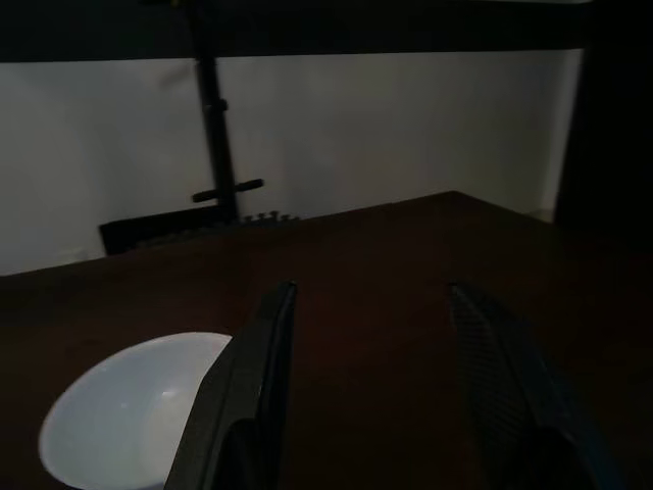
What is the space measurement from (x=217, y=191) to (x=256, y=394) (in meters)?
1.23

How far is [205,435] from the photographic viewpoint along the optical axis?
0.212 feet

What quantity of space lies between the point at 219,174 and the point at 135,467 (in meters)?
1.04

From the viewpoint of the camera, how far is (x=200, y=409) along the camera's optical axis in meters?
0.07

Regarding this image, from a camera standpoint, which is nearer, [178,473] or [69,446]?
[178,473]

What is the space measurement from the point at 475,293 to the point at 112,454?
276 mm

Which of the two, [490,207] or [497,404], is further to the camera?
[490,207]

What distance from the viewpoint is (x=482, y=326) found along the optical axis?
0.283ft

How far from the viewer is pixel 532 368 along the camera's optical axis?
7.4cm

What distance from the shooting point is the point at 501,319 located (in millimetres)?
86

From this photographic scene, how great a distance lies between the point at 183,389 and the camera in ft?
1.05

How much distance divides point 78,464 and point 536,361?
10.86 inches

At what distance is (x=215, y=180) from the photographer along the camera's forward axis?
4.083ft

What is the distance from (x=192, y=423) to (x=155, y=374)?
288 mm

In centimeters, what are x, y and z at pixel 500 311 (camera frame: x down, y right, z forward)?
(1.5, 3.8, 8.8)

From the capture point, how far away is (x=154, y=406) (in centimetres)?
30.9

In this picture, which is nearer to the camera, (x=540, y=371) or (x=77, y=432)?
(x=540, y=371)

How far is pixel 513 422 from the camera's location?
0.236ft

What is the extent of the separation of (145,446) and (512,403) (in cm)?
28.5

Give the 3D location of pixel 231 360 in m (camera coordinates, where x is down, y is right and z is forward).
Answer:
(0.023, -0.018, 0.078)

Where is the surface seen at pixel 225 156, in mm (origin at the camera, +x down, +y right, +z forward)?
(-246, -285, 1211)

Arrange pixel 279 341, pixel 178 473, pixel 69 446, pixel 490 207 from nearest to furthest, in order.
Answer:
pixel 178 473 → pixel 279 341 → pixel 69 446 → pixel 490 207

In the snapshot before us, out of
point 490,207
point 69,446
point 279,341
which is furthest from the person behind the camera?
point 490,207
